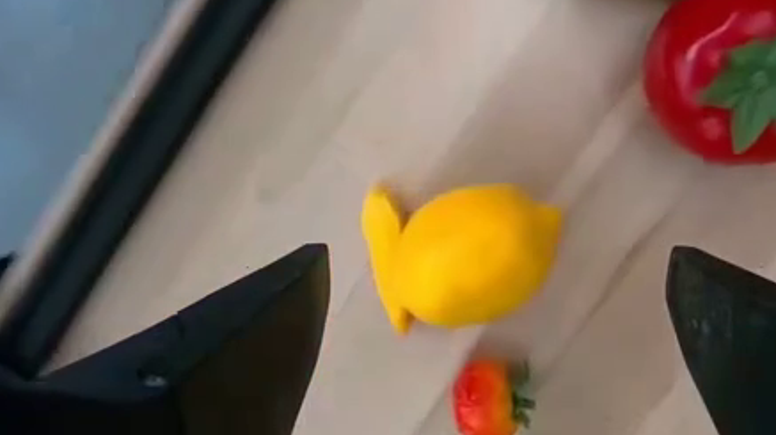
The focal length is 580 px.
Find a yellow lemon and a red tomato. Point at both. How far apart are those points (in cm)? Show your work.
Yellow lemon: at (460, 260), depth ~ 21.0 cm
Red tomato: at (753, 31), depth ~ 18.4 cm
Difference in the image plane ~ 12.2 cm
Depth difference = 21.0 - 18.4 = 2.6 cm
Distance = sqrt(difference in the image plane**2 + depth difference**2) = sqrt(12.2**2 + 2.6**2) = 12.5 cm
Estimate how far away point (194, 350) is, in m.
0.064
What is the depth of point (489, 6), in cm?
24.7
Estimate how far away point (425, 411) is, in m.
0.262
